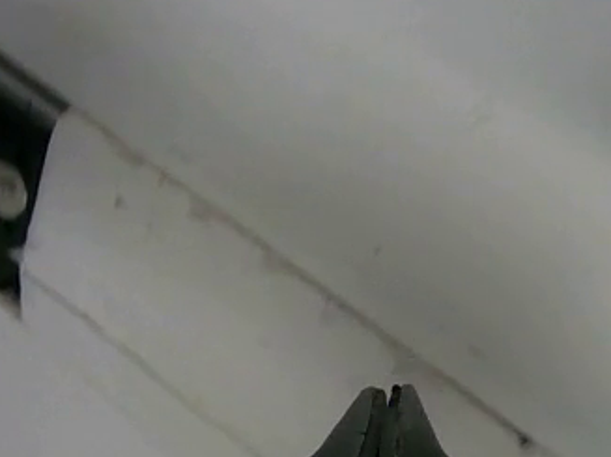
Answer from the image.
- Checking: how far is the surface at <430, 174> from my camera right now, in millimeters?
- About 272 millimeters
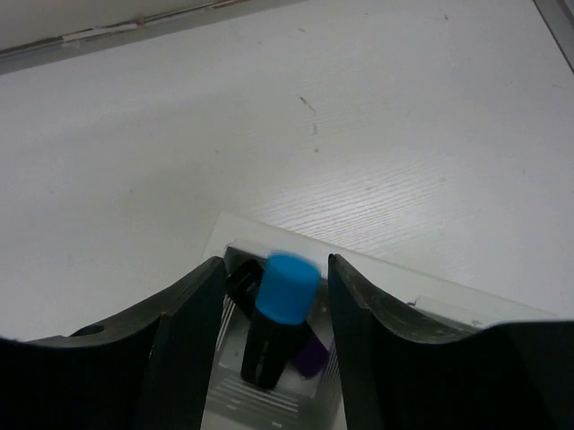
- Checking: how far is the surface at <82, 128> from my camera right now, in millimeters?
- About 340 millimeters
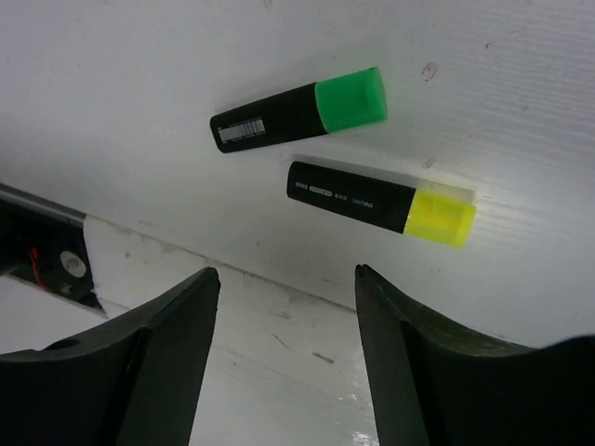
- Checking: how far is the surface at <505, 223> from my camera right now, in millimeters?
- About 195 millimeters
